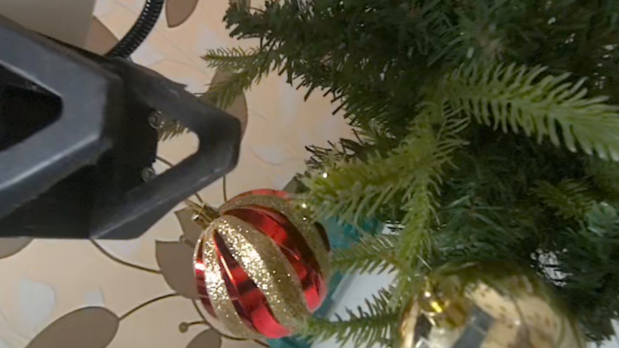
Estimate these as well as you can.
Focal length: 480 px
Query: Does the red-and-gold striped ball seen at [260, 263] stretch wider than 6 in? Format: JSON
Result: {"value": false}
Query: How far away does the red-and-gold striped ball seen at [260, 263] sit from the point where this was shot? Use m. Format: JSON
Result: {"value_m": 0.23}
